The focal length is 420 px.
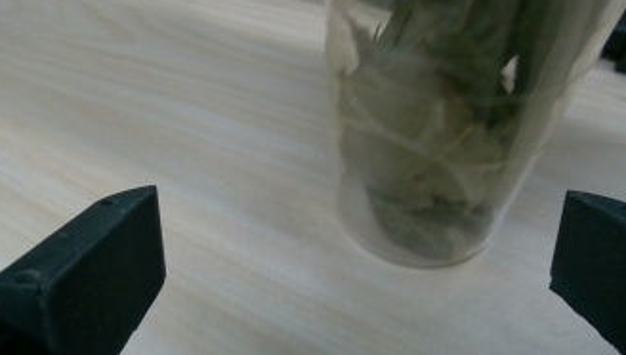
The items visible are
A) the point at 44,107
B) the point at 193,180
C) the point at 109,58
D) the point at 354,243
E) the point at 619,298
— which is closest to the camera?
the point at 619,298

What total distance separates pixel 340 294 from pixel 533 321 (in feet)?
0.204

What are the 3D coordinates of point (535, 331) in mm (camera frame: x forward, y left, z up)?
(130, -70, -49)

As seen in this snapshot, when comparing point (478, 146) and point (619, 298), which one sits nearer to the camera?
point (619, 298)

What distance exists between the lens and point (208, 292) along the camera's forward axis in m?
0.144

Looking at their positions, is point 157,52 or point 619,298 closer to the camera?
point 619,298

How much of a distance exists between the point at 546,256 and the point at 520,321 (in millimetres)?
28

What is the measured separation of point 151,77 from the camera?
8.67 inches

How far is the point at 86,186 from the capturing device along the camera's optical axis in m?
0.177

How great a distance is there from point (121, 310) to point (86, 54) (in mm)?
212

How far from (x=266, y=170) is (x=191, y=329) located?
0.225ft

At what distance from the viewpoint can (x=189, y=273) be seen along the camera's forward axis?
0.149 metres

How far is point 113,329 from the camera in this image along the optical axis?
0.232ft

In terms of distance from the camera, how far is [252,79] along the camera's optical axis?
0.701 feet

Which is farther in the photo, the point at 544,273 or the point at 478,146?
the point at 544,273

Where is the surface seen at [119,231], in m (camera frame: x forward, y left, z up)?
(0.072, 0.033, -0.009)

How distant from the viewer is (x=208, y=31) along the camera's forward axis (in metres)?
0.243

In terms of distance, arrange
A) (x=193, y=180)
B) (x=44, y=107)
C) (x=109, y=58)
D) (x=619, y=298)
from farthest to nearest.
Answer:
(x=109, y=58)
(x=44, y=107)
(x=193, y=180)
(x=619, y=298)

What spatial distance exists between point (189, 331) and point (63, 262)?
3.35 inches

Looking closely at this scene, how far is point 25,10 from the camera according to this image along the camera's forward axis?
27.2cm

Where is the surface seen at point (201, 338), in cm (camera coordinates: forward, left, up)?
(13.5, 3.6, -5.2)

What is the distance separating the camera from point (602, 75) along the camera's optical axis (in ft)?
0.651

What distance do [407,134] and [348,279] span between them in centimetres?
6.3
